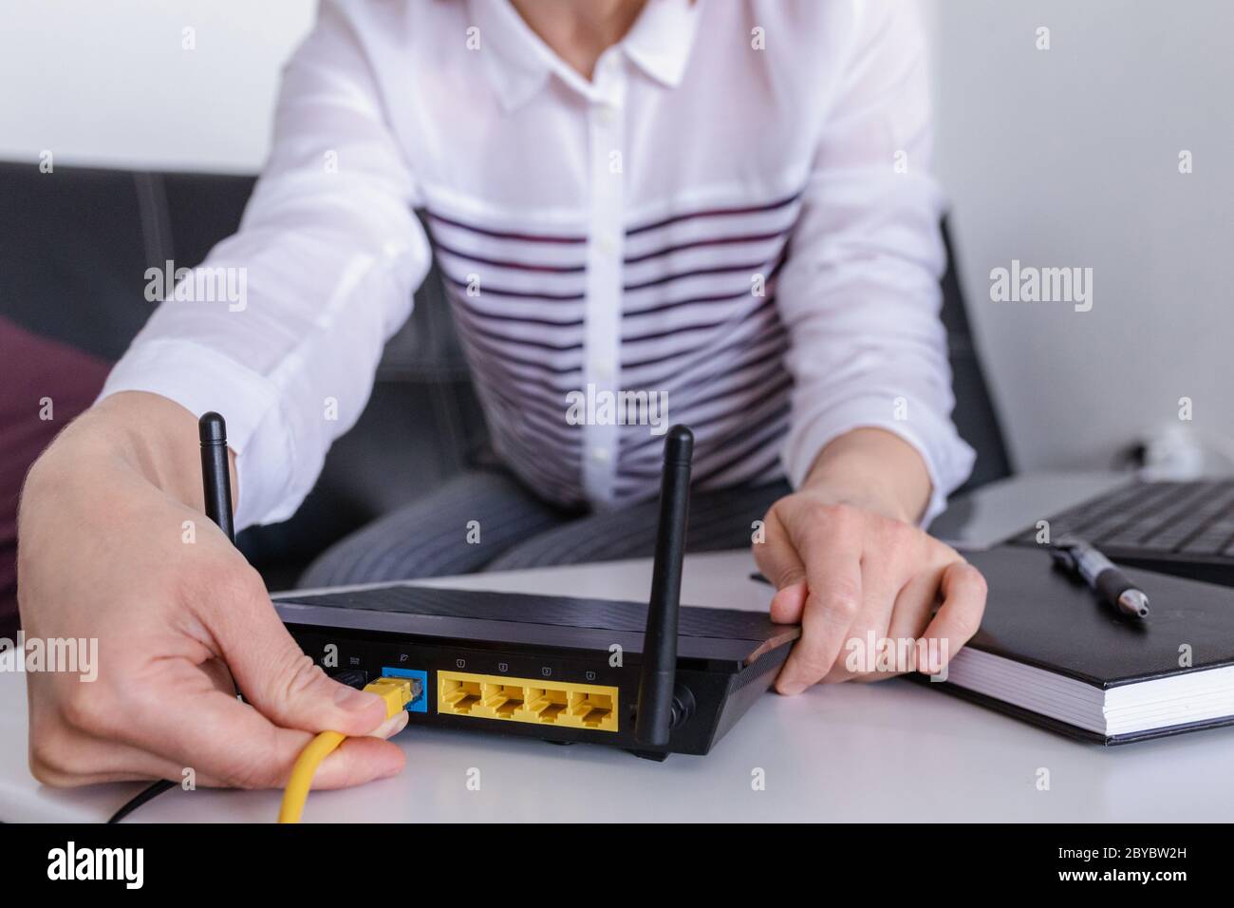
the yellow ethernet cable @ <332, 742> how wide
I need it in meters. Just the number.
0.007

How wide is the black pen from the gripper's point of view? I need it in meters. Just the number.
0.014

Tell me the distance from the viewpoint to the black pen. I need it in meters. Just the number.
0.725

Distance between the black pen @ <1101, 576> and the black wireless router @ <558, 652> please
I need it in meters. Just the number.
0.277

